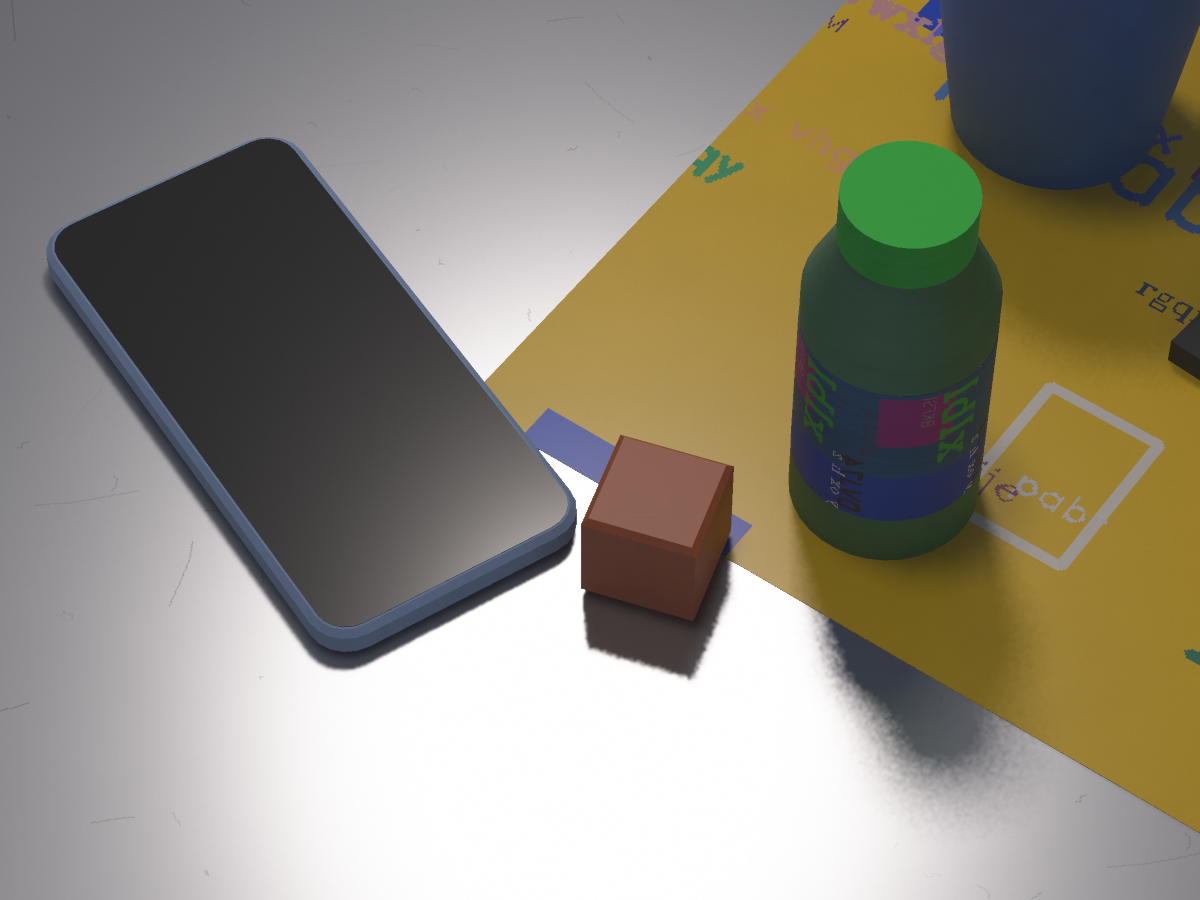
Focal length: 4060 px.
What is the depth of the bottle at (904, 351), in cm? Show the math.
Actual span ≈ 4.3 cm
Edge pixels: (797, 339), (994, 361)
Span in pixels = √((994 - 797)² + (361 - 339)²) = 198 px
Distance from the camera = focal length × actual span / span in pixels = 4060 × 4.3 / 198 = 88.2 cm
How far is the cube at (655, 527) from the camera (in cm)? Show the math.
Actual span ≈ 3.6 cm
Edge pixels: (634, 603), (677, 450)
Span in pixels = √((677 - 634)² + (603 - 450)²) = 159 px
Distance from the camera = focal length × actual span / span in pixels = 4060 × 3.6 / 159 = 91.9 cm
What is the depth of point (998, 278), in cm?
87.2
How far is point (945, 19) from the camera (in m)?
0.960
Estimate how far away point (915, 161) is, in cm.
85.4
